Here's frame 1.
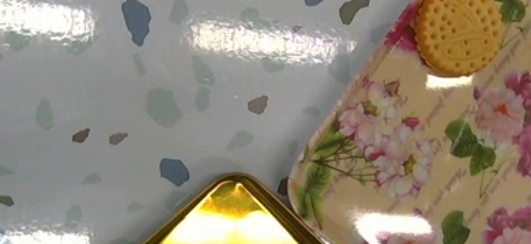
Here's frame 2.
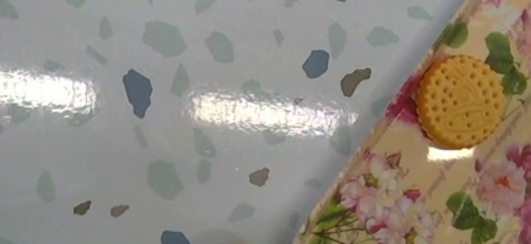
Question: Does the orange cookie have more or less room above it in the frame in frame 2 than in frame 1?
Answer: More.

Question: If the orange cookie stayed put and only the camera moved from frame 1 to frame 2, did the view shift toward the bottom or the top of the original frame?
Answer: The top.

